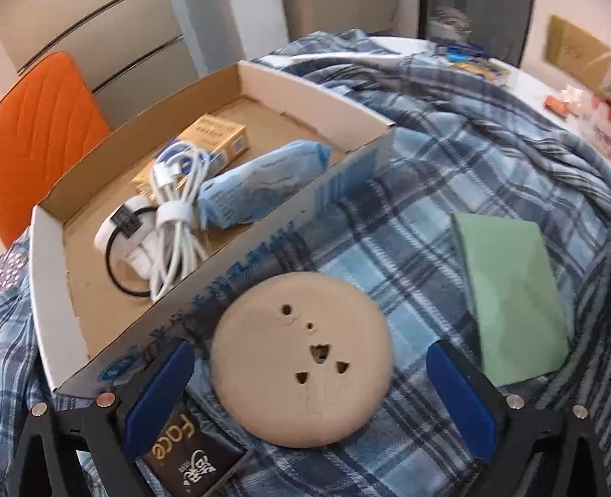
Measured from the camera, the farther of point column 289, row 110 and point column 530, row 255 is point column 289, row 110.
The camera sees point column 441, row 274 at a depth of 14 cm.
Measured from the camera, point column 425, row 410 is 10 cm away.
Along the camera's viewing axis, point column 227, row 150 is 19 cm out.
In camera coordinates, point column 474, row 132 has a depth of 20 cm.
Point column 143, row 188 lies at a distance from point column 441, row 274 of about 20 cm.
